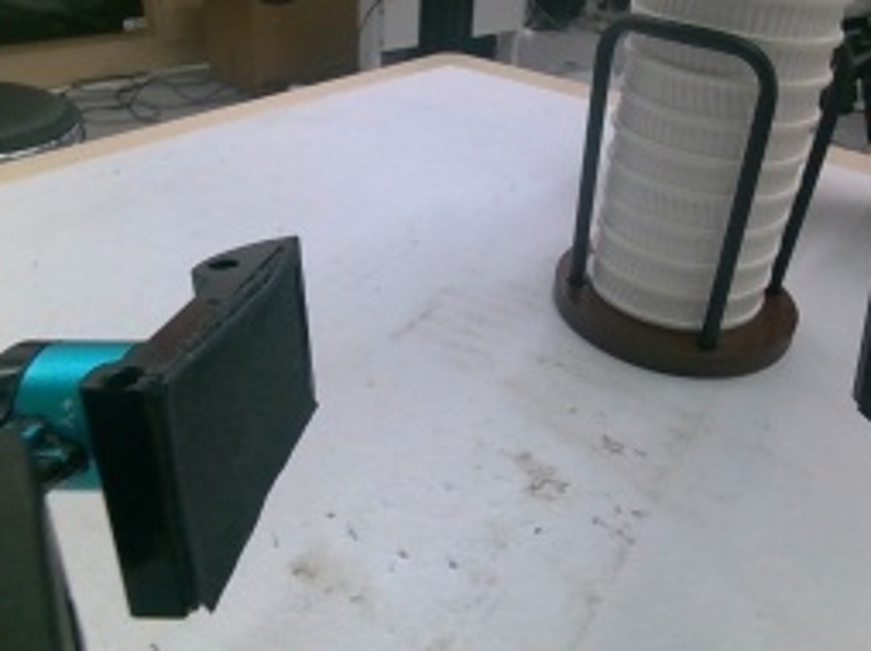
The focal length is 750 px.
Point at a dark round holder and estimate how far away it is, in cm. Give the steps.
Pixel: (732, 351)
Endpoints: (663, 372), (725, 35)
Size in the image = sqrt((725 - 663)^2 + (372 - 35)^2) = 343 px
Real size: about 12.7 cm
Depth = focal length * real size / size in the image = 750 * 12.7 / 343 = 27.8 cm
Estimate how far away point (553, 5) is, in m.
3.754
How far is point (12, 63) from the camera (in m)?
2.274
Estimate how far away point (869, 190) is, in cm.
50.7
